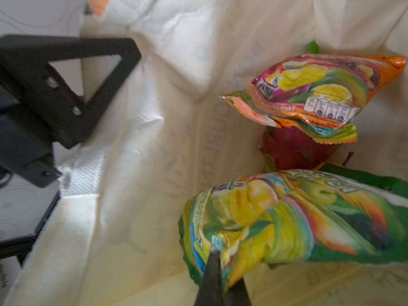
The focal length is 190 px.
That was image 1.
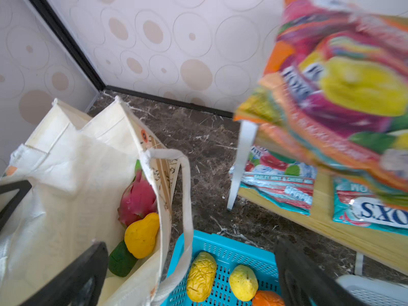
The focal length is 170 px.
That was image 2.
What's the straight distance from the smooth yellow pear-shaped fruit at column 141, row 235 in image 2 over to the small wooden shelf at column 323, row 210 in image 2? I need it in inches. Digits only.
13.1
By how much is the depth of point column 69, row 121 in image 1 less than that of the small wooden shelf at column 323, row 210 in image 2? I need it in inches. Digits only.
5.6
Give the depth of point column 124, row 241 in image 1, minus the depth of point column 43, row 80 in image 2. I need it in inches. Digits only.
-13.9
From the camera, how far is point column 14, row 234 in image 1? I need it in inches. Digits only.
23.2
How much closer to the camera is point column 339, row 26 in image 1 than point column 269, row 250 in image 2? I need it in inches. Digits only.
9.8
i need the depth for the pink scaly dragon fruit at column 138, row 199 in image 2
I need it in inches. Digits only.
15.1
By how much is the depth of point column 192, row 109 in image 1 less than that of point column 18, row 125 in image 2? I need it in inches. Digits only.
10.0
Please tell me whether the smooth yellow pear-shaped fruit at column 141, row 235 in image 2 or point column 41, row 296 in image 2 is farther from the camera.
smooth yellow pear-shaped fruit at column 141, row 235 in image 2
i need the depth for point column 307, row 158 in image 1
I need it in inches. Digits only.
8.1
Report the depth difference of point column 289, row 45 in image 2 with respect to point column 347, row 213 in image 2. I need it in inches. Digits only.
-5.7
